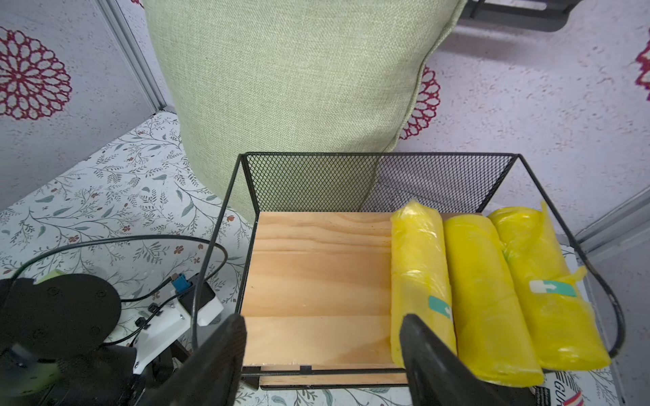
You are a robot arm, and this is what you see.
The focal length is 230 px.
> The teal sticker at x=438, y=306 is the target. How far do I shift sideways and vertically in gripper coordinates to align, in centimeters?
9 cm right; 6 cm down
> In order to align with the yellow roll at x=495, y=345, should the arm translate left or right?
Right
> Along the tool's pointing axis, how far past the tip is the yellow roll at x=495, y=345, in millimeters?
41 mm
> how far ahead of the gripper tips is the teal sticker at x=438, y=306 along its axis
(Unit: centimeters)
6 cm
